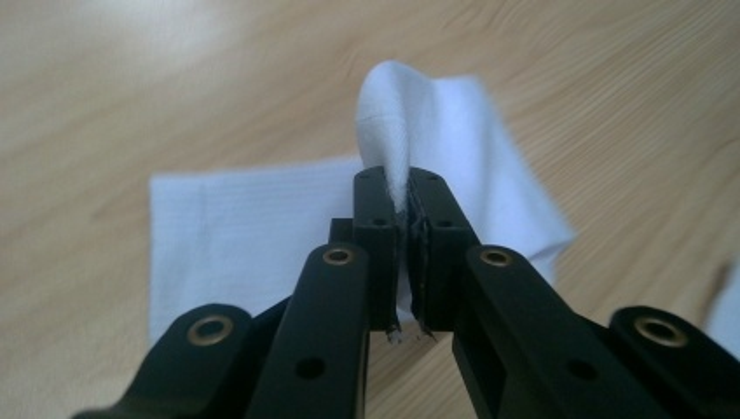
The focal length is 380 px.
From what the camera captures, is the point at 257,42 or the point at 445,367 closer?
the point at 445,367

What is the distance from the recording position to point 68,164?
0.506 ft

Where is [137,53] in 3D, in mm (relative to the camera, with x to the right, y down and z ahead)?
(-111, -75, 179)

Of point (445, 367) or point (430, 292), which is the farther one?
point (445, 367)

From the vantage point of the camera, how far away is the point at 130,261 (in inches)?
5.60

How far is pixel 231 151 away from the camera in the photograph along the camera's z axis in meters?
0.17

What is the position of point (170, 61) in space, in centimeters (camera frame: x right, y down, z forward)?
(-9.6, -7.1, 18.0)

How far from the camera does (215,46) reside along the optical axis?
0.611ft

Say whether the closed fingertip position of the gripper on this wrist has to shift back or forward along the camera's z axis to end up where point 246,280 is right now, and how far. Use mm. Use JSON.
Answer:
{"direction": "forward", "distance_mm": 30}

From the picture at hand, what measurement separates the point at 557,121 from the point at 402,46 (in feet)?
0.29

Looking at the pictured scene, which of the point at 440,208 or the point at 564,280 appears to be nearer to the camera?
the point at 440,208

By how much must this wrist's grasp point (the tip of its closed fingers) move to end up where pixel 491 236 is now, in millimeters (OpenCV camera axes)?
(42, 9, 50)

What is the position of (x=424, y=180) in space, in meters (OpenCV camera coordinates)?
(0.016, -0.008, 0.110)

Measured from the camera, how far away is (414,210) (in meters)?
0.10

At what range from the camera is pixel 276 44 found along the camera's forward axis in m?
0.19

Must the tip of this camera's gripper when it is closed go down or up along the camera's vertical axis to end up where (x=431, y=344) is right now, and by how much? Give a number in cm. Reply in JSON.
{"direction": "down", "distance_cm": 4.9}

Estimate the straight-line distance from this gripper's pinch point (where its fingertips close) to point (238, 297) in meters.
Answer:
0.07

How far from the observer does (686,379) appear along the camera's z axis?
0.169ft

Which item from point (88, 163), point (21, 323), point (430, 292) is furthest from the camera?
point (88, 163)

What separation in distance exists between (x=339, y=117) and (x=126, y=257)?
0.346 ft

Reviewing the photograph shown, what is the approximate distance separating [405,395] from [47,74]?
0.21m

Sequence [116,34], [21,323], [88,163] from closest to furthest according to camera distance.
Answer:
[21,323] < [88,163] < [116,34]

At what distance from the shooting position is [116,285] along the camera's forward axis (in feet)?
0.45

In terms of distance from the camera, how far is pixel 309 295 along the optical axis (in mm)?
66

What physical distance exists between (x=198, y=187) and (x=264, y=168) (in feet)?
0.09

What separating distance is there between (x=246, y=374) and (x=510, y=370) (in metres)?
0.04

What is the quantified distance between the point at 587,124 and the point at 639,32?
88 millimetres
